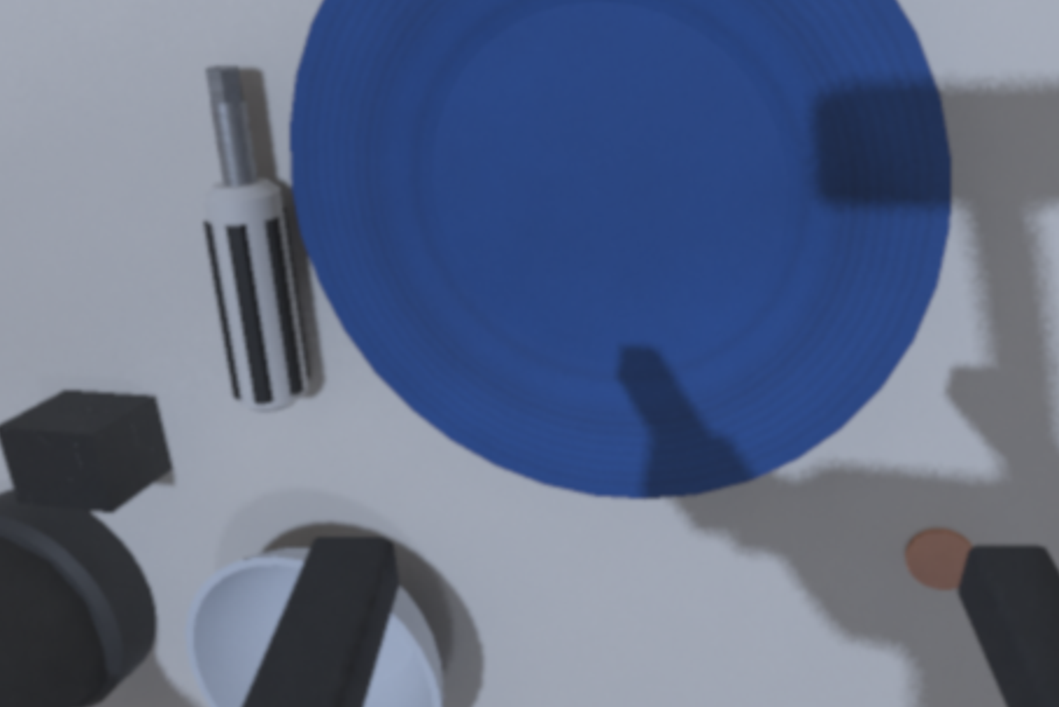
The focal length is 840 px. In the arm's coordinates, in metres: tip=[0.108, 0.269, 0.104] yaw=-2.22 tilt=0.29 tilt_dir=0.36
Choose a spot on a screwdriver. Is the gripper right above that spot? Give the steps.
Screwdriver: pixel (253, 262)
Where the gripper would land: (760, 278)
Error right in the picture ≈ -0.146 m
Error up in the picture ≈ -0.006 m
Picture right, in the arm's axes = (cos(yaw), sin(yaw)) = (cos(-2.22), sin(-2.22)) = (-0.605, -0.797)
Picture up, in the arm's axes = (-sin(yaw), cos(yaw)) = (0.797, -0.605)
Move = error right × picture right + error up × picture up = -0.146 × (-0.605, -0.797) + (-0.006) × (0.797, -0.605) = (0.084, 0.120) m
New position = tip + move = (0.108, 0.269) + (0.084, 0.120) = (0.192, 0.389) m
Length of the move = √(0.084² + 0.120²) = 0.146 m
Lined up (within 0.02 m)? 0.146 ≥ 0.02, so no
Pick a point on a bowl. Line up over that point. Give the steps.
Bowl: pixel (397, 691)
Where the gripper would land: (760, 278)
Error right in the picture ≈ -0.117 m
Error up in the picture ≈ -0.170 m
Picture right, in the arm's axes = (cos(yaw), sin(yaw)) = (cos(-2.22), sin(-2.22)) = (-0.605, -0.797)
Picture up, in the arm's axes = (-sin(yaw), cos(yaw)) = (0.797, -0.605)
Move = error right × picture right + error up × picture up = -0.117 × (-0.605, -0.797) + (-0.170) × (0.797, -0.605) = (-0.065, 0.196) m
New position = tip + move = (0.108, 0.269) + (-0.065, 0.196) = (0.043, 0.465) m
Length of the move = √((-0.065)² + 0.196²) = 0.206 m
Lined up already (within 0.02 m)? 0.206 ≥ 0.02, so no
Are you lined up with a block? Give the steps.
Block: pixel (85, 449)
Where the gripper would land: (760, 278)
Error right in the picture ≈ -0.212 m
Error up in the picture ≈ -0.075 m
Picture right, in the arm's axes = (cos(yaw), sin(yaw)) = (cos(-2.22), sin(-2.22)) = (-0.605, -0.797)
Picture up, in the arm's axes = (-sin(yaw), cos(yaw)) = (0.797, -0.605)
Move = error right × picture right + error up × picture up = -0.212 × (-0.605, -0.797) + (-0.075) × (0.797, -0.605) = (0.068, 0.214) m
New position = tip + move = (0.108, 0.269) + (0.068, 0.214) = (0.176, 0.483) m
Length of the move = √(0.068² + 0.214²) = 0.225 m
Lined up (within 0.02 m)? 0.225 ≥ 0.02, so no
